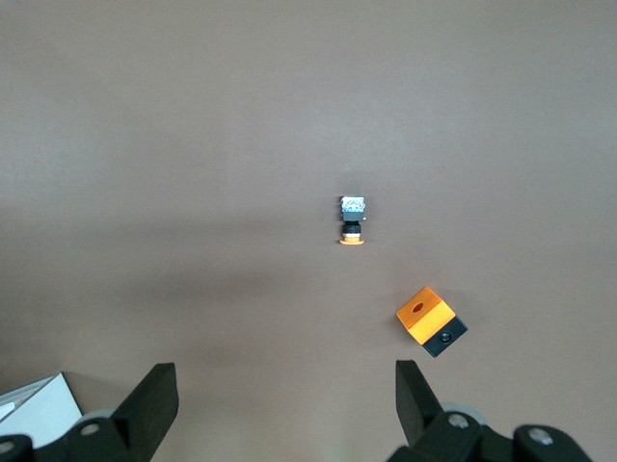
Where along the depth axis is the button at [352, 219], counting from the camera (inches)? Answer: 22.9 in
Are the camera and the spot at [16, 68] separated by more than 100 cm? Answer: no
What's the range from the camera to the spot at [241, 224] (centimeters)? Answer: 60.9 cm
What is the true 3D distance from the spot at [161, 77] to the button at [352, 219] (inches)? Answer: 14.5 in
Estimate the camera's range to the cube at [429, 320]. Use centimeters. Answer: 56.3 cm
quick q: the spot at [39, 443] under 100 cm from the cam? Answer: yes
